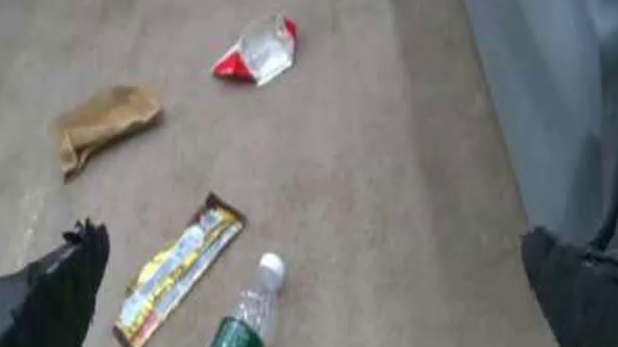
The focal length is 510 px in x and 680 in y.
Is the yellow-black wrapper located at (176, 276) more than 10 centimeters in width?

No

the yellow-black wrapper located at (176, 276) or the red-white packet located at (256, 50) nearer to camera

The yellow-black wrapper

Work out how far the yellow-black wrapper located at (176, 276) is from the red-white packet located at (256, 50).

35.9 centimeters

